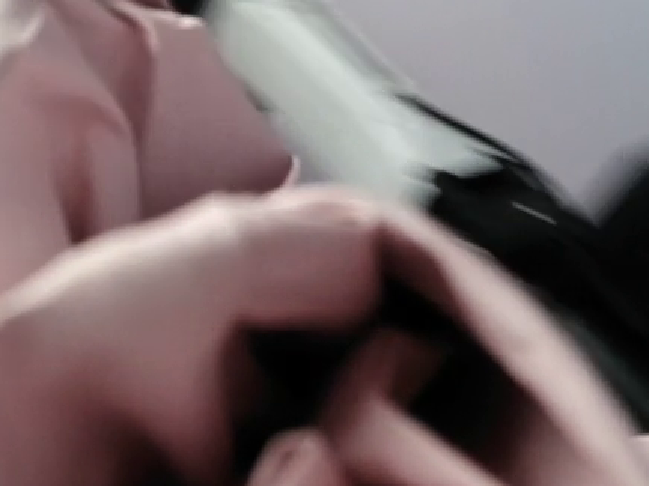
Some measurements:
The range from the camera to pixel column 581, row 273 is 33.9 cm.
The range from the camera to pixel column 583, row 51 is 67.4 cm.
The range from the camera to pixel column 571, row 172 is 71.4 cm.
The range from the camera to pixel column 565, row 116 is 69.7 cm.
The range from the camera to pixel column 526, row 23 is 67.1 cm.
The range from the camera to pixel column 633, row 155 is 70.1 cm.
Judging by eye, pixel column 621, row 118 is 69.1 cm from the camera.
